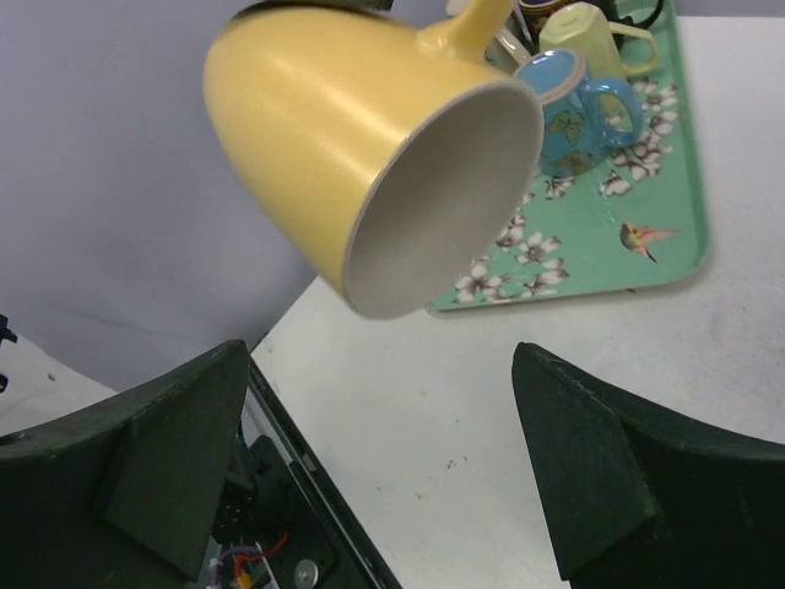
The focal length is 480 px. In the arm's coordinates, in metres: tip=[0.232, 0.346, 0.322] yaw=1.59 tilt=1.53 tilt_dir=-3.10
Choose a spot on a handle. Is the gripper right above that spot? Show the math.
Handle: pixel (608, 86)
Going straight down, the gripper lands at: (614, 535)
Error right in the picture ≈ 0.119 m
Error up in the picture ≈ 0.364 m
Picture right, in the arm's axes = (cos(yaw), sin(yaw)) = (cos(1.59), sin(1.59)) = (-0.019, 1.000)
Picture up, in the arm's axes = (-sin(yaw), cos(yaw)) = (-1.000, -0.019)
Move = error right · picture right + error up · picture up = 0.119 · (-0.019, 1.000) + 0.364 · (-1.000, -0.019) = (-0.366, 0.112) m
Target = tip + move = (0.232, 0.346) + (-0.366, 0.112) = (-0.134, 0.458) m
Length of the move = √((-0.366)² + 0.112²) = 0.383 m
Lined up (within 0.02 m)? 0.383 ≥ 0.02, so no
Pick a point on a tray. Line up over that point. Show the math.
Tray: pixel (622, 226)
Going straight down, the gripper lands at: (614, 535)
Error right in the picture ≈ 0.085 m
Error up in the picture ≈ 0.274 m
Picture right, in the arm's axes = (cos(yaw), sin(yaw)) = (cos(1.59), sin(1.59)) = (-0.019, 1.000)
Picture up, in the arm's axes = (-sin(yaw), cos(yaw)) = (-1.000, -0.019)
Move = error right · picture right + error up · picture up = 0.085 · (-0.019, 1.000) + 0.274 · (-1.000, -0.019) = (-0.276, 0.080) m
Target = tip + move = (0.232, 0.346) + (-0.276, 0.080) = (-0.044, 0.426) m
Length of the move = √((-0.276)² + 0.080²) = 0.287 m
Lined up to begin with (within 0.02 m)? 0.287 ≥ 0.02, so no
